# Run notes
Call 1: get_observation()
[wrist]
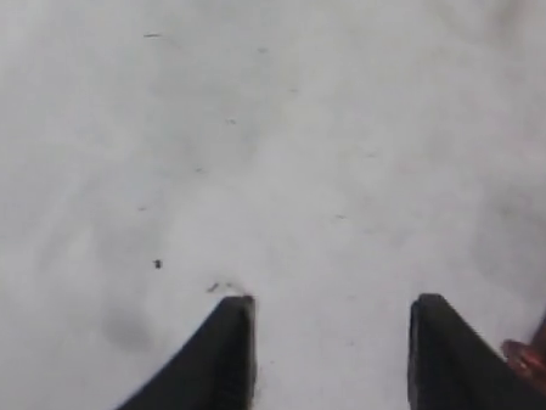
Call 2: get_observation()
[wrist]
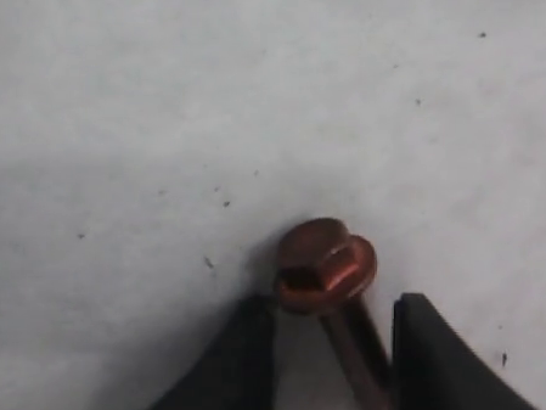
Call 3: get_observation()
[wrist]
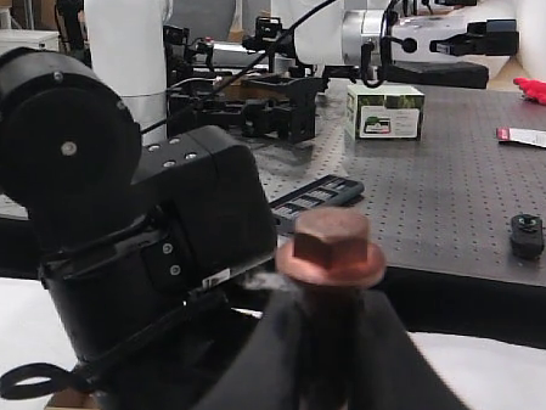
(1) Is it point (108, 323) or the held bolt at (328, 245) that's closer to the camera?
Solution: the held bolt at (328, 245)
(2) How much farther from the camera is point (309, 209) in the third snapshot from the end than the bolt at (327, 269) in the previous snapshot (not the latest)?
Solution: 8.3 cm
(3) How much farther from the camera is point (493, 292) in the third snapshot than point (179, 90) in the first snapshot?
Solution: 48.6 cm
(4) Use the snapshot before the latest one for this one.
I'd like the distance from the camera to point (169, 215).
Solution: 9.6 cm
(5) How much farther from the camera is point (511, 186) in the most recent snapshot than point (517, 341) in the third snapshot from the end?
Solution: 82.5 cm
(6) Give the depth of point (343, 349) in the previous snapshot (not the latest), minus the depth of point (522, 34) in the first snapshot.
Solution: -2.8 cm
